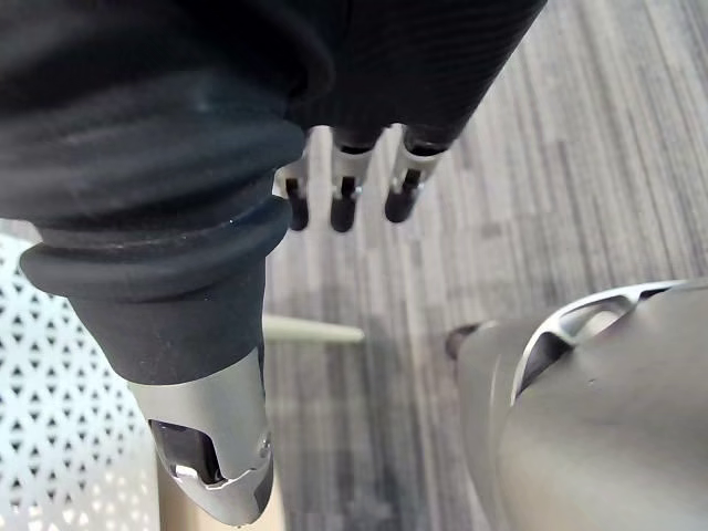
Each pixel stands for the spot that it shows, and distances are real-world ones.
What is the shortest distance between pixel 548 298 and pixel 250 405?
0.58 m

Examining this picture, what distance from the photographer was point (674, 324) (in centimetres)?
17.0

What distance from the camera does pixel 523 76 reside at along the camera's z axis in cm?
62.5

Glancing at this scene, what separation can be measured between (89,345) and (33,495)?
78mm

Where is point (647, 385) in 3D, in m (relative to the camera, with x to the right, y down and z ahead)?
(0.138, 0.049, 0.151)

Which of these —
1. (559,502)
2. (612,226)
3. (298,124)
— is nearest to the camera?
(298,124)

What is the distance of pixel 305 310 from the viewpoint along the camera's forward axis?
0.69 meters

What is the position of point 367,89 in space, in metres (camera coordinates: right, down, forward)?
(0.005, -0.036, 0.065)

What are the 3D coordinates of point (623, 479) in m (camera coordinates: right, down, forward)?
(0.105, 0.076, 0.125)

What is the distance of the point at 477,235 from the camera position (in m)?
0.60

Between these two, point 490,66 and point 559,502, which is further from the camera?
point 559,502

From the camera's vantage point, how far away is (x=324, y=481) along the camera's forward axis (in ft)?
1.98

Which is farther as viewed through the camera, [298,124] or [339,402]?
[339,402]

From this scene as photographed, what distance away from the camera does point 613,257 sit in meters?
0.52

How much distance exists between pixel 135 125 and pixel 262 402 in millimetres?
66

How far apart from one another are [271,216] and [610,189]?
66.4 cm

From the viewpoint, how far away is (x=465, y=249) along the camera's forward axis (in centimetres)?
59.9

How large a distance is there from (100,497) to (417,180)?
236mm

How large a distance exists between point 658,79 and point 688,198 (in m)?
0.21

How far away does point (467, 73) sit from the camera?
65mm

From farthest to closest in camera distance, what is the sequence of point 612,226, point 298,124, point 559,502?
point 612,226
point 559,502
point 298,124

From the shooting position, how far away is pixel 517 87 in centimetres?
62.6

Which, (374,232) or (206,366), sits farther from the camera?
(374,232)
